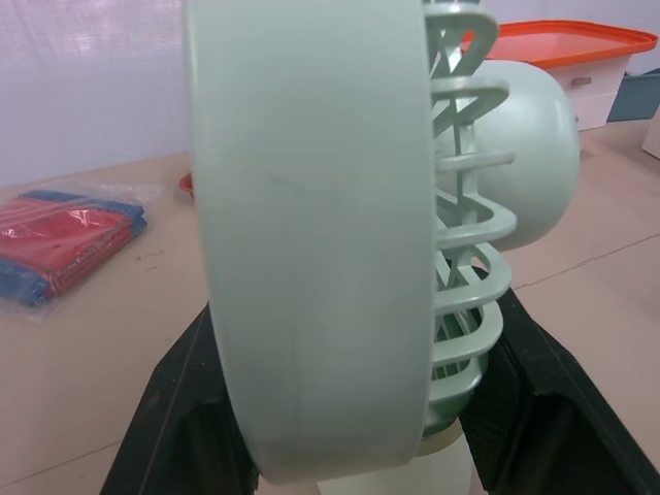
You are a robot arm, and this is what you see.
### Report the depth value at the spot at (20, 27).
19.4 inches

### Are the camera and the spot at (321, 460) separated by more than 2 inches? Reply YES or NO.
YES

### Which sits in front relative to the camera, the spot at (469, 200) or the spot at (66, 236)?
The spot at (469, 200)

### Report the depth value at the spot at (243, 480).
2.5 inches

